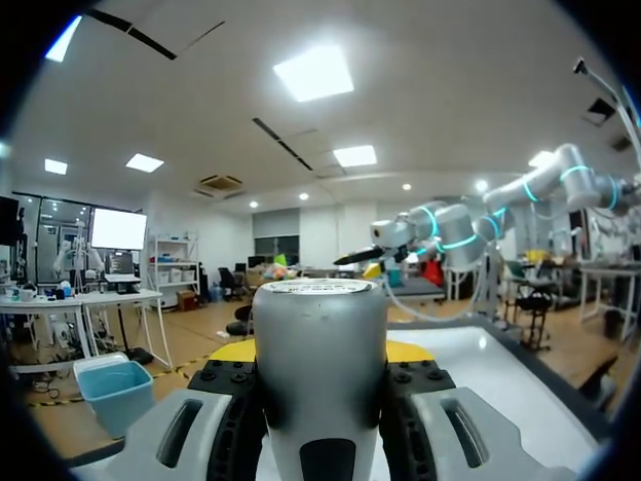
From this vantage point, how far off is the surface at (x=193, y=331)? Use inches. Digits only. 99.2
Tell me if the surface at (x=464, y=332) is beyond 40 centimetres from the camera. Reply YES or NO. YES
